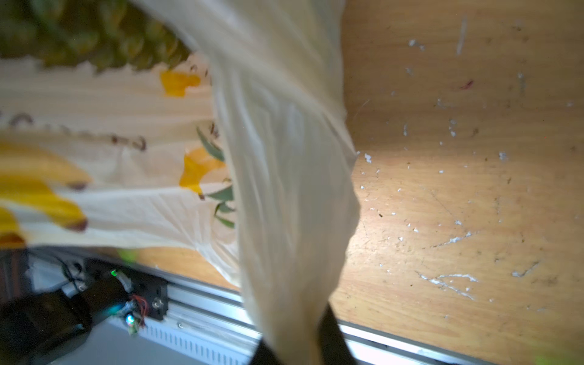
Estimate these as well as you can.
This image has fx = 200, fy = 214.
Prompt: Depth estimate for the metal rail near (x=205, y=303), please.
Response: Around 0.328 m.

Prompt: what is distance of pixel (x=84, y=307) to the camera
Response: Close to 0.306 m.

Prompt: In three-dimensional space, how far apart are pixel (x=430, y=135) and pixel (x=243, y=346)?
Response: Estimated: 0.369 m.

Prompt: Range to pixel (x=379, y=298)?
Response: Estimated at 0.244 m.

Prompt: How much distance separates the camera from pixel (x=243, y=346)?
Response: About 0.312 m.

